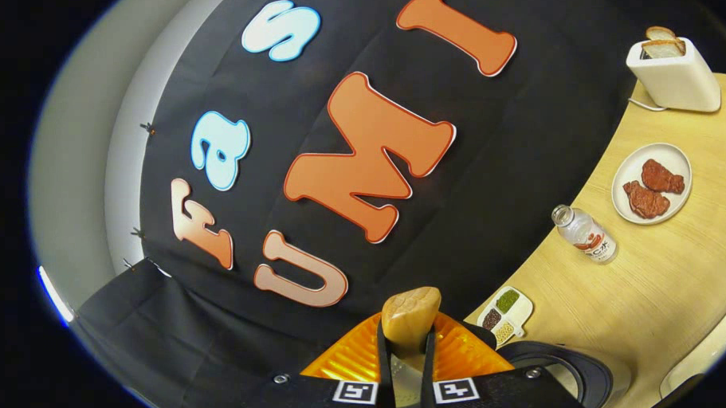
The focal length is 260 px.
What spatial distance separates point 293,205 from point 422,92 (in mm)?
440

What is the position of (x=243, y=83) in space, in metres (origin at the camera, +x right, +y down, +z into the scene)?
(-0.329, -0.350, 0.555)

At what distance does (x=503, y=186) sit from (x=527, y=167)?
83mm

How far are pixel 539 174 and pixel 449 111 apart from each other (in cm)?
28.5

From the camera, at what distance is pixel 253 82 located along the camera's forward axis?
550 millimetres

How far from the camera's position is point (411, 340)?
10.8 centimetres

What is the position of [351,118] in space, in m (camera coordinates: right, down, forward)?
(-0.029, -0.214, 0.544)

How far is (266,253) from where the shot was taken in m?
0.734

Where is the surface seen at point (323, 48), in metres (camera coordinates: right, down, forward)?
(-0.109, -0.407, 0.493)

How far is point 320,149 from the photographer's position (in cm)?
58.4

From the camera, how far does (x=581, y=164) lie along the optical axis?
0.483 meters

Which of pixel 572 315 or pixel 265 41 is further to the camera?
pixel 265 41

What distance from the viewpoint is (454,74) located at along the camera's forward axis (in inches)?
18.56

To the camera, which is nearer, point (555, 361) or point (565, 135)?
point (555, 361)

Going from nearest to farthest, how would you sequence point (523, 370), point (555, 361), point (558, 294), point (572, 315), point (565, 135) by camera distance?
1. point (523, 370)
2. point (555, 361)
3. point (572, 315)
4. point (558, 294)
5. point (565, 135)

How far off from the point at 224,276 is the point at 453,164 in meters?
0.881

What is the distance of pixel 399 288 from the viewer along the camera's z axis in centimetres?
71.5

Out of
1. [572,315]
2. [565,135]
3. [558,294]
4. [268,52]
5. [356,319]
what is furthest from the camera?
[356,319]

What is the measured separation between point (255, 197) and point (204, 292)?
602 mm

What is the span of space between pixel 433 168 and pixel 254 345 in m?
0.926

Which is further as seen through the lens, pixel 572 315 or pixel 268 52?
pixel 268 52

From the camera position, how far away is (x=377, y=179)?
0.589m

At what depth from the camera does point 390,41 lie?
464 millimetres
